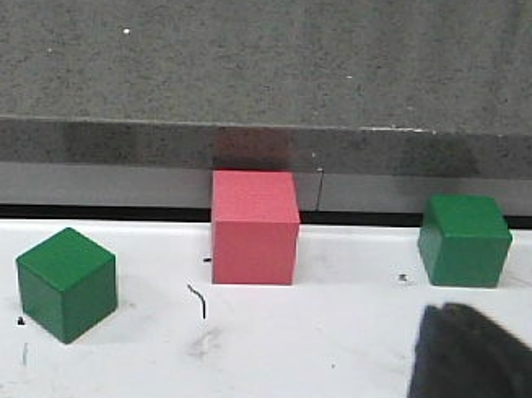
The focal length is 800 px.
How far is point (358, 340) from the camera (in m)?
0.54
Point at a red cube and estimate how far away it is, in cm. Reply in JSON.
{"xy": [254, 203], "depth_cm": 56.2}
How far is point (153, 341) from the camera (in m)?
0.53
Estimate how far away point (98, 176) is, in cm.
61.7
